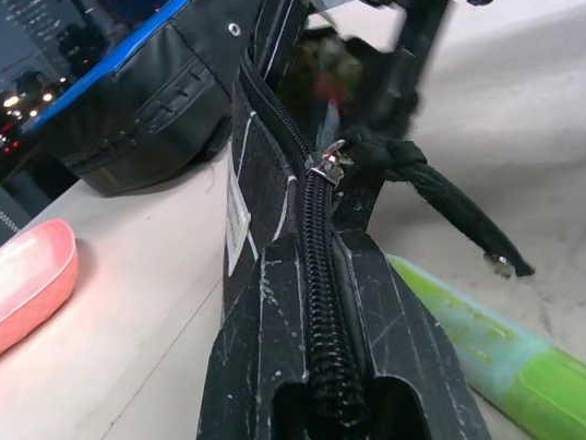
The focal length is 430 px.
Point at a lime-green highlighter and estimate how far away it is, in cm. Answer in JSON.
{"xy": [569, 404], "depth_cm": 12.4}
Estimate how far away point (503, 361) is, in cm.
14.3
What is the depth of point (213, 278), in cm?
28.4
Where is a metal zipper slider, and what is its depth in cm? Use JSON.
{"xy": [325, 162], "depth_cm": 9.7}
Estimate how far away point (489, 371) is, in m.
0.144
